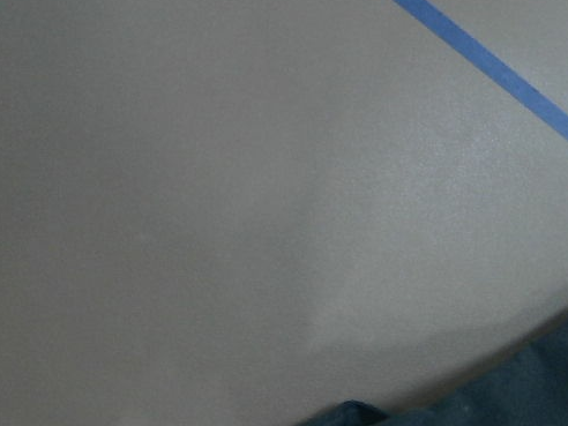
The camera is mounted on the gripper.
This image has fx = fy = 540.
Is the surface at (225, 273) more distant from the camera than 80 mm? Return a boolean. true
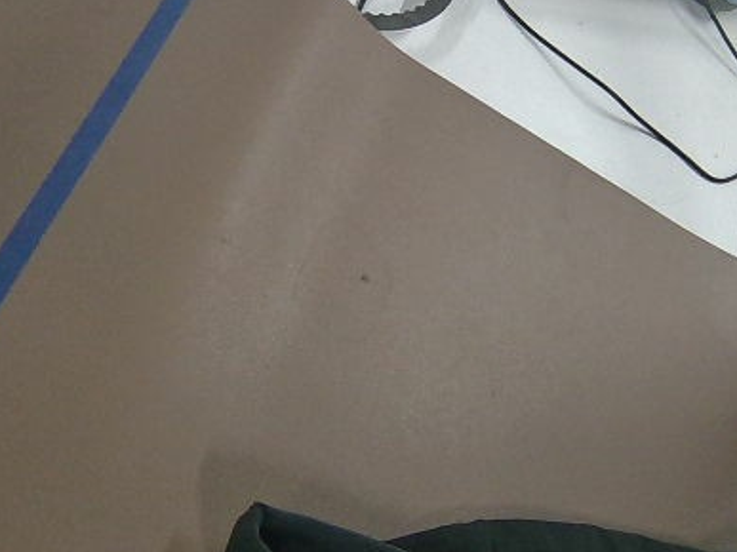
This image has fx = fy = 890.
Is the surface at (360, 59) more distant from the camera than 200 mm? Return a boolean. true
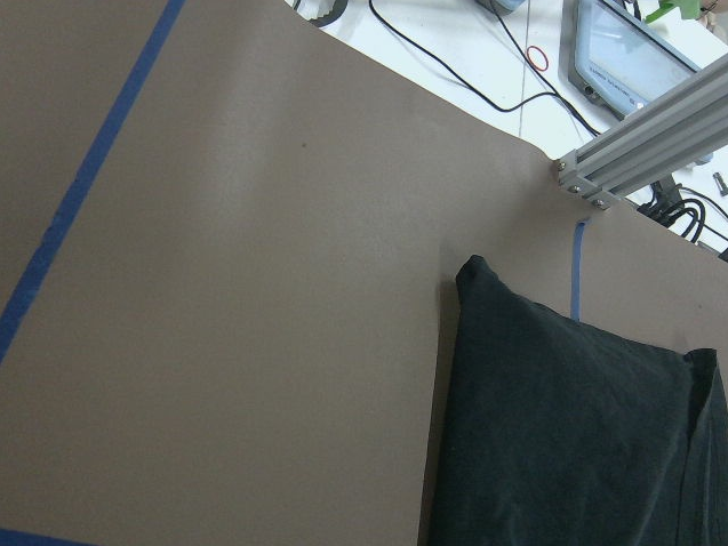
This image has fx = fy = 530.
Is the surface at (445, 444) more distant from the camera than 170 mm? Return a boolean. true
